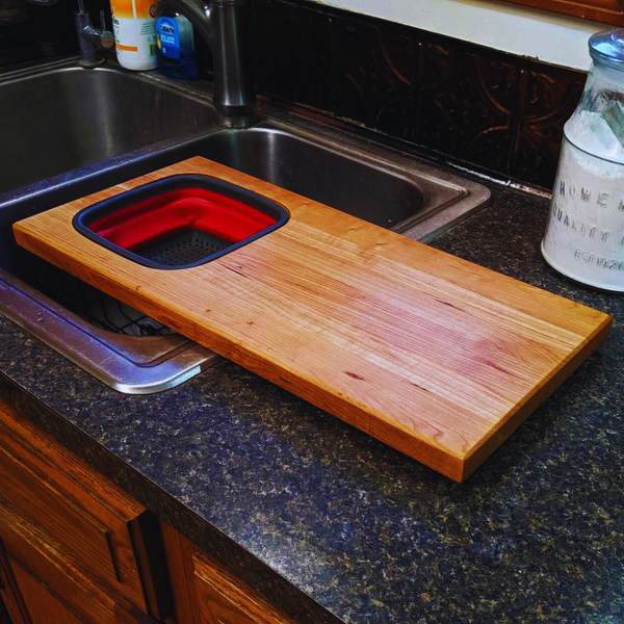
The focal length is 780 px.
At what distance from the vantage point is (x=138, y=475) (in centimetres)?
63

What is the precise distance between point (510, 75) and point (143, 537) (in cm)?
71

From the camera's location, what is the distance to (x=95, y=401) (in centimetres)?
70

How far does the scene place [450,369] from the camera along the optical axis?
655mm

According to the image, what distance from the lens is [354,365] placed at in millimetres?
661

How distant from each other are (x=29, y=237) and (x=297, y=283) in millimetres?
314

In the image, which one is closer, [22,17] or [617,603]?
[617,603]

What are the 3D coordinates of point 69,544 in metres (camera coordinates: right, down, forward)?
(-0.26, 0.25, 0.85)

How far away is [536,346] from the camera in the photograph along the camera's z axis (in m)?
0.69

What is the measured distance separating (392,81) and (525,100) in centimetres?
21

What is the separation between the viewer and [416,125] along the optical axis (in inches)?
44.6

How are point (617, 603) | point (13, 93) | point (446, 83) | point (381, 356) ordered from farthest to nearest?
point (13, 93), point (446, 83), point (381, 356), point (617, 603)

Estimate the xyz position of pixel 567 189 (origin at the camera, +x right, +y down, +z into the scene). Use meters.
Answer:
(0.26, -0.12, 0.79)

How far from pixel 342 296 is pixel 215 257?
0.15 m

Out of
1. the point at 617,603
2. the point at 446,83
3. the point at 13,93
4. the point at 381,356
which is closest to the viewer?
the point at 617,603

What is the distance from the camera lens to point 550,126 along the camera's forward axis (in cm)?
99

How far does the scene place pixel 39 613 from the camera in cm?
109

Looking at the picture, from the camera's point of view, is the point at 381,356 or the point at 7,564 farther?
the point at 7,564

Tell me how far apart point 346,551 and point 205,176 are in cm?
56

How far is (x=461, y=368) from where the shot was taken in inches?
25.8

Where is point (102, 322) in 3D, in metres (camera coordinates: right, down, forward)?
(-0.29, 0.02, 1.08)

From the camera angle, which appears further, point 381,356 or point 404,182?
point 404,182

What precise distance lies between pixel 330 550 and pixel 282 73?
0.90m
